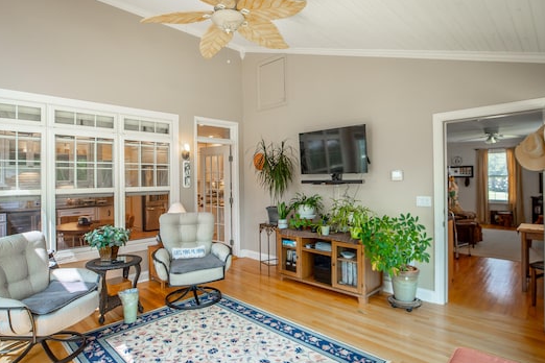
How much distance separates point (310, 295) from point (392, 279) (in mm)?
988

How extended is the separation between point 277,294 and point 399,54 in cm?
330

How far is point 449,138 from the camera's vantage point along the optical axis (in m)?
8.60

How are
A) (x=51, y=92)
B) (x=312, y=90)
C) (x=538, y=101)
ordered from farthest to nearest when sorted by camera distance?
(x=312, y=90) > (x=51, y=92) > (x=538, y=101)

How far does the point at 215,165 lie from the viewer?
5979 millimetres

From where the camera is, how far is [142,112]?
14.7ft

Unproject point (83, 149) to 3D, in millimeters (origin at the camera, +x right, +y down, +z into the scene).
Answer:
(-2444, -414, 3998)

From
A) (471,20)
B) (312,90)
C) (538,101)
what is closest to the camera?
(471,20)

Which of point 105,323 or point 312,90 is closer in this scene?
point 105,323

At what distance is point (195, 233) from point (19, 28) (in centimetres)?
312

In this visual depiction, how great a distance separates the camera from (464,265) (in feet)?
17.4

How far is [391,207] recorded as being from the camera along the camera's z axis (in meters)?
4.08

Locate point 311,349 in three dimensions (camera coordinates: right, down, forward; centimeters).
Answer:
(32, 140, 270)

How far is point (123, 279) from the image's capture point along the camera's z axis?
152 inches

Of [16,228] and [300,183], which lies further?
[300,183]

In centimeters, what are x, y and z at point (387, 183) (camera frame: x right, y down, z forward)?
(146, 1, 409)

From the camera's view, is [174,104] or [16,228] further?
[174,104]

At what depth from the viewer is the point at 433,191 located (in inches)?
146

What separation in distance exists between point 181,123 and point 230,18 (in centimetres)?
269

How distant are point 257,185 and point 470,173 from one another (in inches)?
299

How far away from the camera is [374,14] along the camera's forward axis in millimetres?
2872

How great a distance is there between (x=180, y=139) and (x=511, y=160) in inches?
368

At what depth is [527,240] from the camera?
161 inches
